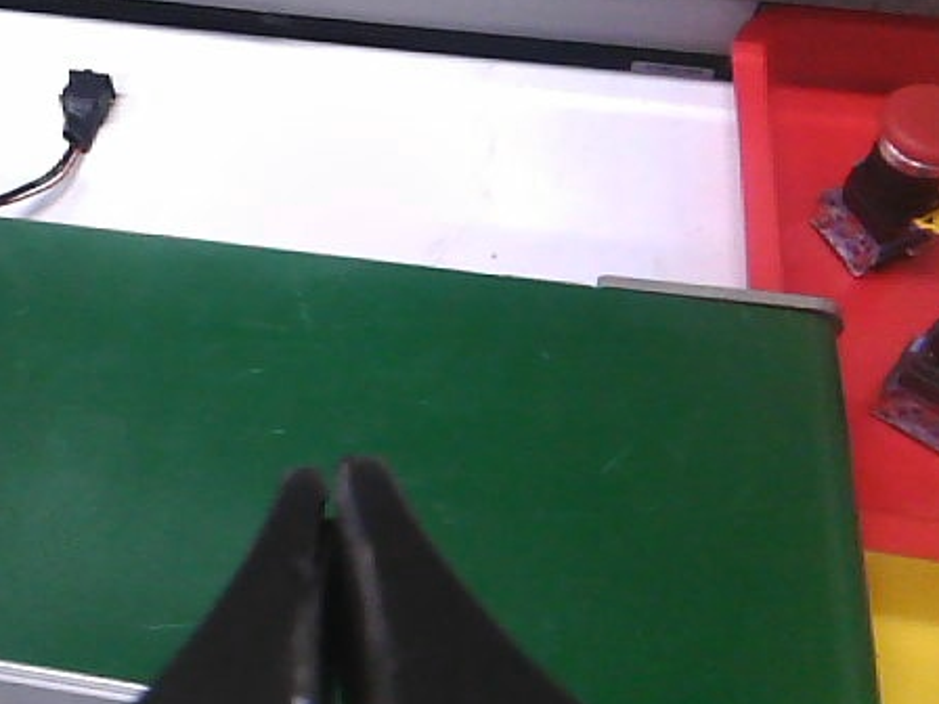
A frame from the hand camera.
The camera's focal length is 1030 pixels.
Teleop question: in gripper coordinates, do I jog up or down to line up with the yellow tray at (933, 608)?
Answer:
In the gripper's own frame, pointing straight at the yellow tray at (933, 608) requires the gripper to move down.
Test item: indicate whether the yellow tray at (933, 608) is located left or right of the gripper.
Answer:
Right, that's it.
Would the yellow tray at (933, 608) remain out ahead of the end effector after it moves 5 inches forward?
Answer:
yes
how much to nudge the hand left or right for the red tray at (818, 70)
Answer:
8.6 inches to the right to line up with the red tray at (818, 70).
